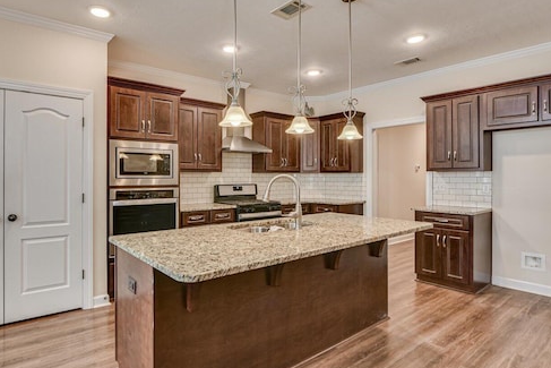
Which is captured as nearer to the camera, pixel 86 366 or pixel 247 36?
pixel 86 366

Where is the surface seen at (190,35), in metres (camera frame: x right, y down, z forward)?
(-0.87, -1.50, 3.45)

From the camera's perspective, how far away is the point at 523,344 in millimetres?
2840

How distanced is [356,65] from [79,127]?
333cm

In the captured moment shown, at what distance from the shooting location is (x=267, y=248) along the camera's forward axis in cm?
185

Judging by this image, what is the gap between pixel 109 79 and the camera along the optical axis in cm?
347

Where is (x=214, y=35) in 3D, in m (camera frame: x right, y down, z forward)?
(-0.63, -1.50, 3.47)

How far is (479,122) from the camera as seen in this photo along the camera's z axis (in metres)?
4.14

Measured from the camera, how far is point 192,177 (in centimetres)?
488

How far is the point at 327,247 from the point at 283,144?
12.7ft

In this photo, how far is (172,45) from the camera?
12.1 feet

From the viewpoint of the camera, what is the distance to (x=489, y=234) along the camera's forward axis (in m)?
4.35

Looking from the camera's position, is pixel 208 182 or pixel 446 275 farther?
pixel 208 182

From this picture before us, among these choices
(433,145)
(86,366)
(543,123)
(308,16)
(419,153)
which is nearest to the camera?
(86,366)

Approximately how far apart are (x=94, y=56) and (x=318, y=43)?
2.31 meters

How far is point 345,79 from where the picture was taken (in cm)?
526

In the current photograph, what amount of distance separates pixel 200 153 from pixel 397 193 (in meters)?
4.36

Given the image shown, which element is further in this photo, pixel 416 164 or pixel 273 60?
pixel 416 164

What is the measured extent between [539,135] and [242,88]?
375 cm

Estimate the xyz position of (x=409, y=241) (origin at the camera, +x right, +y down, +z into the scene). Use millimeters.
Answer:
(2554, 1115, 6944)

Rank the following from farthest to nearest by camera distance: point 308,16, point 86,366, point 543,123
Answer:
1. point 543,123
2. point 308,16
3. point 86,366

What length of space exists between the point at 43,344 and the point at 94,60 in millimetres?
2577

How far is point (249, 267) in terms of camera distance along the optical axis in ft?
5.06
